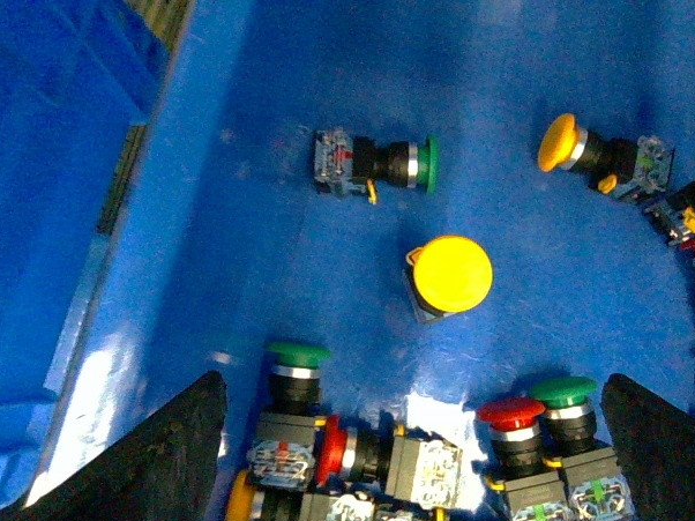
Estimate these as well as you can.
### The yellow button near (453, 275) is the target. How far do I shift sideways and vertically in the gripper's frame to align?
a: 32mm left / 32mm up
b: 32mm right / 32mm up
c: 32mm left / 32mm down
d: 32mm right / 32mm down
d

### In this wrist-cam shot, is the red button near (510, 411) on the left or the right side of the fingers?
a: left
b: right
b

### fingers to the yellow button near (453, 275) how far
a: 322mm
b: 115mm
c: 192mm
b

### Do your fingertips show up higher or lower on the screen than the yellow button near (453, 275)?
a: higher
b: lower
b

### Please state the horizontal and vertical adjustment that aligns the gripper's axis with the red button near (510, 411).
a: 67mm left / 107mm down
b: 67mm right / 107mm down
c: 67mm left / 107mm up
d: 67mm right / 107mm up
b

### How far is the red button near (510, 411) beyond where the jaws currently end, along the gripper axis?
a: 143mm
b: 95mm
b

